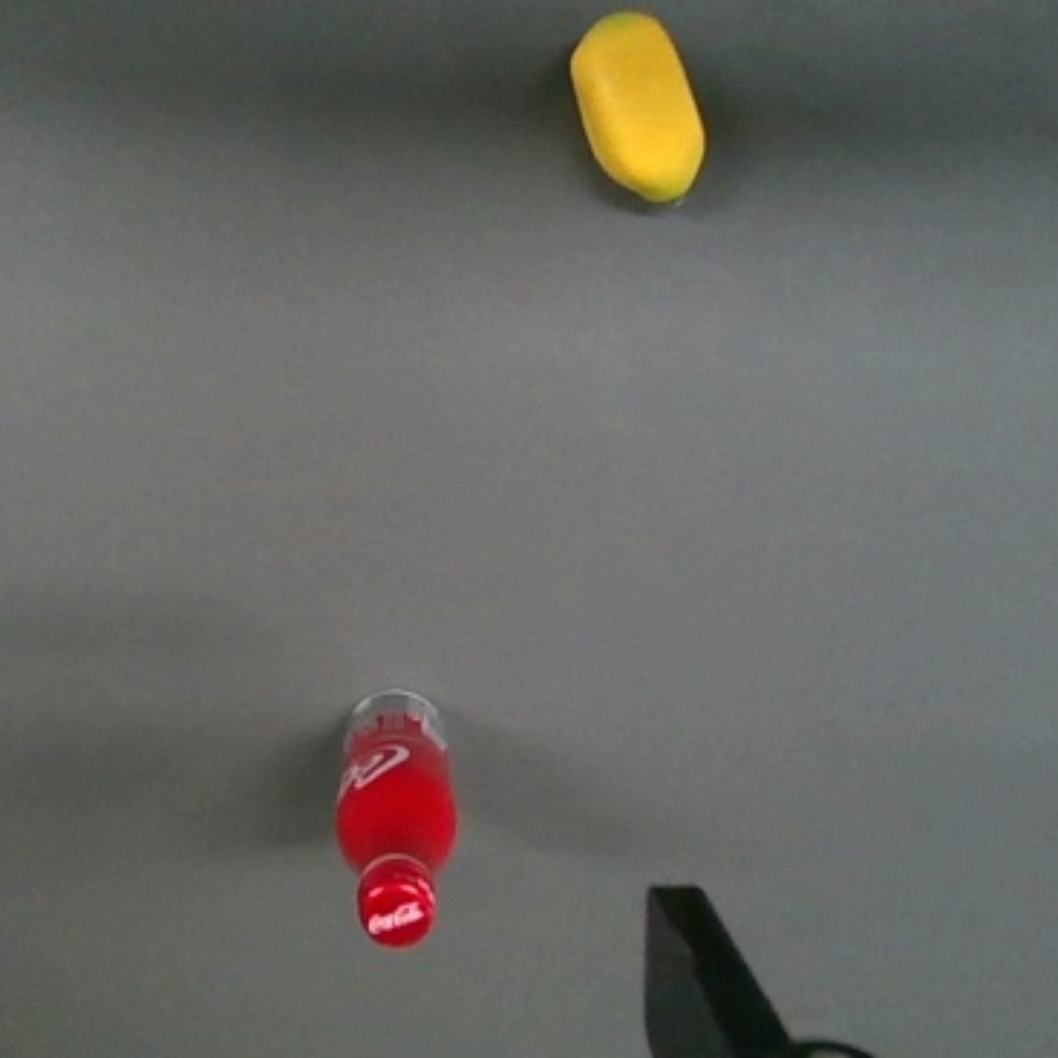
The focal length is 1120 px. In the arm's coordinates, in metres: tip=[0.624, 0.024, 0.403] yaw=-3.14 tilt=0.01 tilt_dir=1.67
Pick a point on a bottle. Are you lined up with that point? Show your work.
Bottle: pixel (393, 817)
Going straight down, the gripper lands at: (361, 516)
Error right in the picture ≈ 0.013 m
Error up in the picture ≈ -0.103 m
Picture right, in the arm's axes = (cos(yaw), sin(yaw)) = (cos(-3.14), sin(-3.14)) = (-1.000, -0.002)
Picture up, in the arm's axes = (-sin(yaw), cos(yaw)) = (0.002, -1.000)
Move = error right * picture right + error up * picture up = 0.013 * (-1.000, -0.002) + (-0.103) * (0.002, -1.000) = (-0.013, 0.103) m
Target = tip + move = (0.624, 0.024) + (-0.013, 0.103) = (0.611, 0.127) m
Length of the move = sqrt((-0.013)^2 + 0.103^2) = 0.104 m
Lined up (within 0.02 m)? 0.104 >= 0.02, so no
